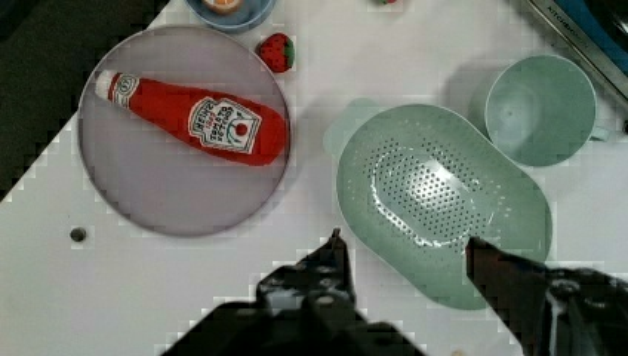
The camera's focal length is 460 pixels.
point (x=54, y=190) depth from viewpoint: 58 cm
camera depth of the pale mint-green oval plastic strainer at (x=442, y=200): 55 cm
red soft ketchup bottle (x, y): (x=197, y=123)
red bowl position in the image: not in this picture
